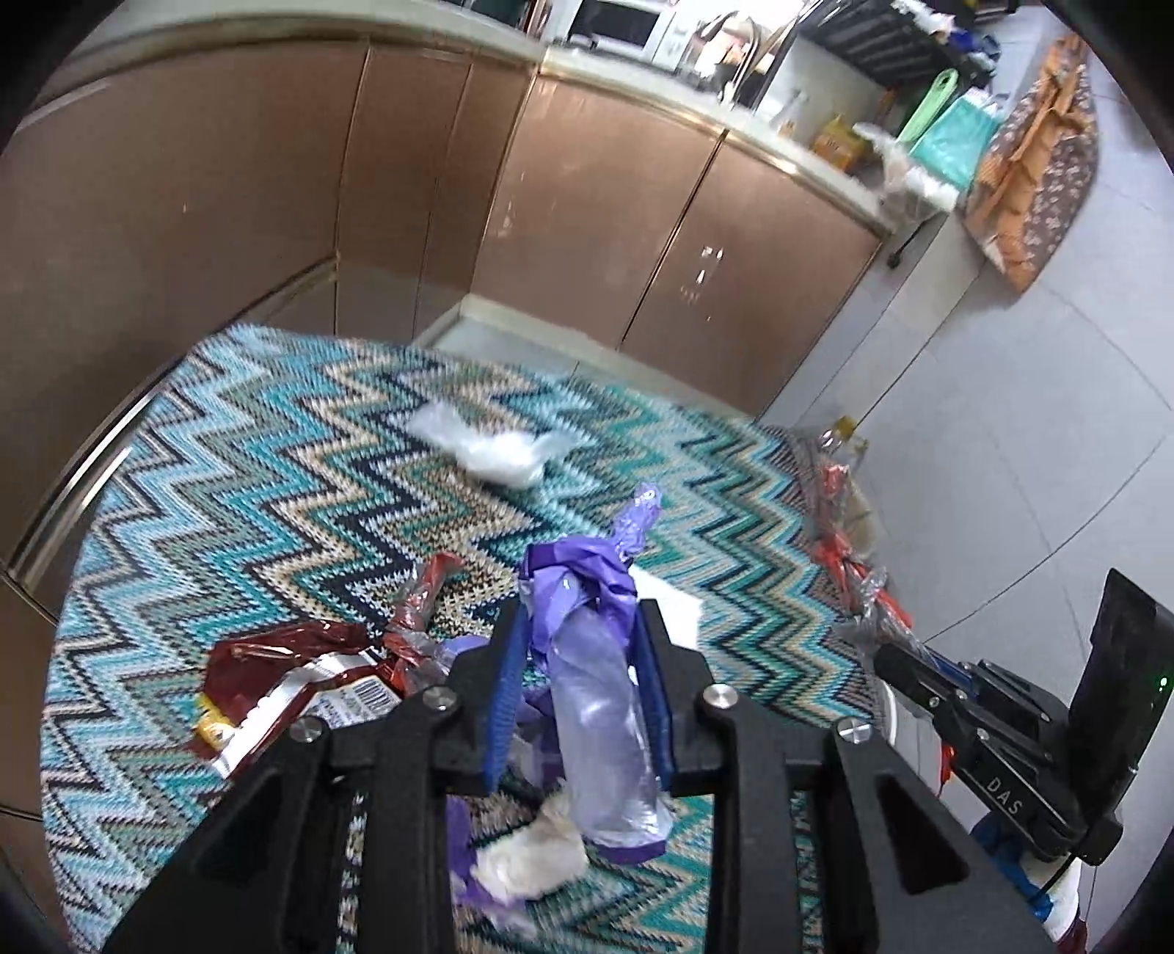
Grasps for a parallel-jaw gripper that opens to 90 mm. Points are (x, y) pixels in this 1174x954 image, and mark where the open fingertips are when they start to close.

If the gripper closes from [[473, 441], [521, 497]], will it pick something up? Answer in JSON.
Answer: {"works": false, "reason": "finger_hits_object"}

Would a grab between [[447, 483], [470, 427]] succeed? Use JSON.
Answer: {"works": true}

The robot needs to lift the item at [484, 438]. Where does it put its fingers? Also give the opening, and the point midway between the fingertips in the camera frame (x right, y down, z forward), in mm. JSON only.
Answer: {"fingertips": [[425, 475], [470, 418]], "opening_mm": 61, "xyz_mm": [-86, -32, 284]}

